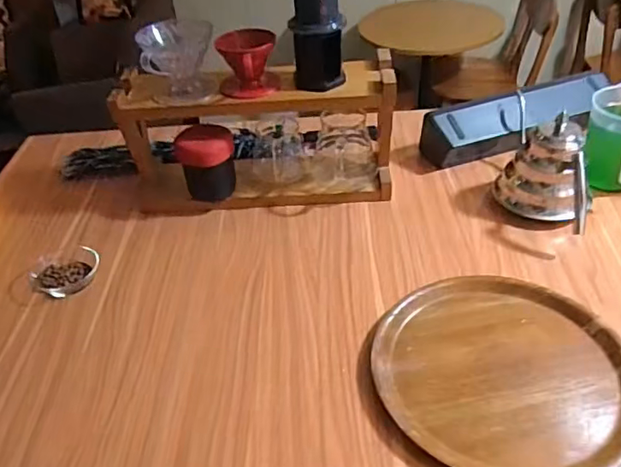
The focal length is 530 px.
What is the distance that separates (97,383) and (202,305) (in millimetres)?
174

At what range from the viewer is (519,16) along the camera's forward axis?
244.5cm

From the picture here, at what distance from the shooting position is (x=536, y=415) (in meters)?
0.585

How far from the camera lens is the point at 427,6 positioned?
7.935 ft

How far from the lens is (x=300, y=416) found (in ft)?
1.973

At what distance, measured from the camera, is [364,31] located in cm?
237.5

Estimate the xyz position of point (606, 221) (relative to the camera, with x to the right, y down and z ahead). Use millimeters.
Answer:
(448, -16, 826)

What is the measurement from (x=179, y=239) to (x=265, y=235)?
0.143 m

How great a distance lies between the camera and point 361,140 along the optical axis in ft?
2.900

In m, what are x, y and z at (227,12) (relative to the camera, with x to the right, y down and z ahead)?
(-0.369, -0.979, 2.397)

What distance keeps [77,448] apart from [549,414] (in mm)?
533

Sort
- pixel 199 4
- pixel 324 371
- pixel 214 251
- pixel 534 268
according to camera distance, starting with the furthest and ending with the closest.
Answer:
pixel 199 4 > pixel 214 251 > pixel 534 268 > pixel 324 371

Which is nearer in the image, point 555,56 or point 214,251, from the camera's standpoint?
point 214,251

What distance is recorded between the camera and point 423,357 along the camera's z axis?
65.0 centimetres

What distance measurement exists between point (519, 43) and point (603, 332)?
2.153 meters

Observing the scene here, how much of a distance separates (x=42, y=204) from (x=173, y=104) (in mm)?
335

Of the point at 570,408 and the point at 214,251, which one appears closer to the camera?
the point at 570,408

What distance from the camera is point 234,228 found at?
87.0cm

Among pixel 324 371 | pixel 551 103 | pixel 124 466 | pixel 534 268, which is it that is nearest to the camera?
pixel 124 466

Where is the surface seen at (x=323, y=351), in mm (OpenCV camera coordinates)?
(17, 152, 670)

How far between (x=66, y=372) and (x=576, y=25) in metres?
2.569

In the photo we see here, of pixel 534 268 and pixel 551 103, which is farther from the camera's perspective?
pixel 551 103

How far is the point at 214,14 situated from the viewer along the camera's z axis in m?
2.384
